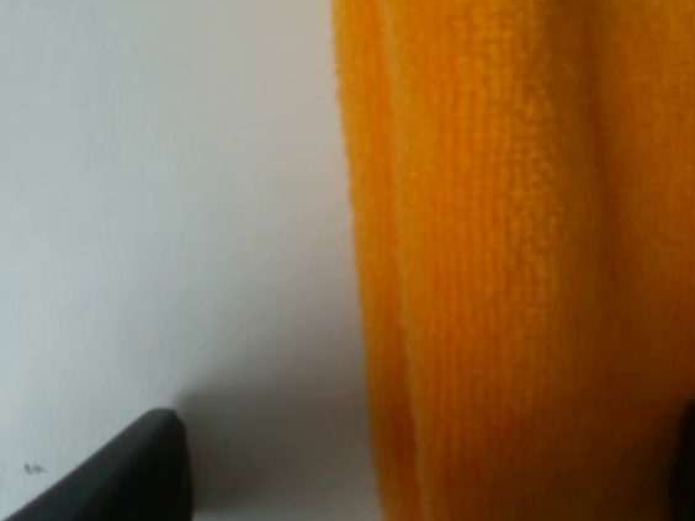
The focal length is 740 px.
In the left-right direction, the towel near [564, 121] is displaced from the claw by 0.018 m right.
